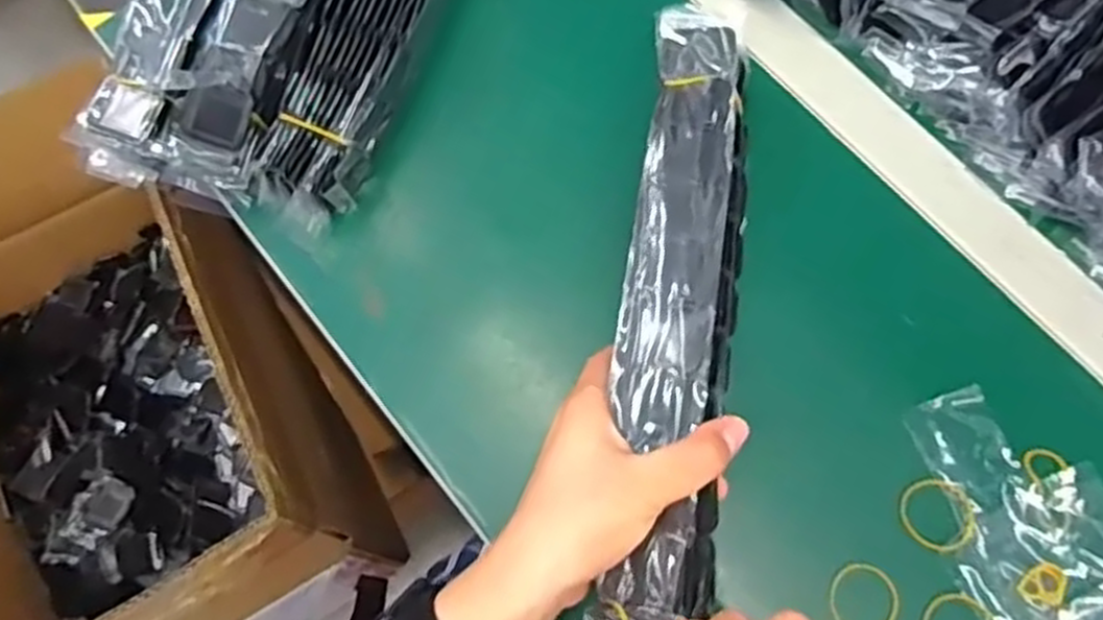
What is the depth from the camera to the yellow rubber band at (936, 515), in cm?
41.5
